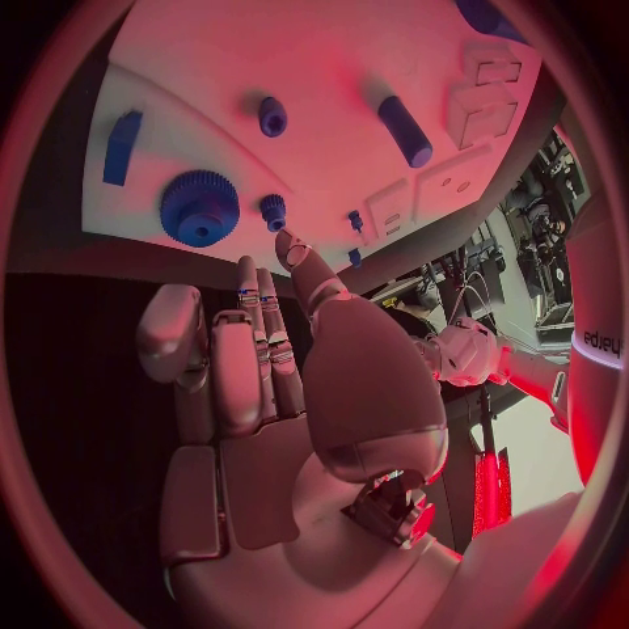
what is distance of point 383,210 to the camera 19.0 cm
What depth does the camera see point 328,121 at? 8.1 cm
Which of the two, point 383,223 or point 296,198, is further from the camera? Point 383,223
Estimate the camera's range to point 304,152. 9.8 cm
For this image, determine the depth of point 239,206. 12.2 cm
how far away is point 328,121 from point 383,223 16.7 cm
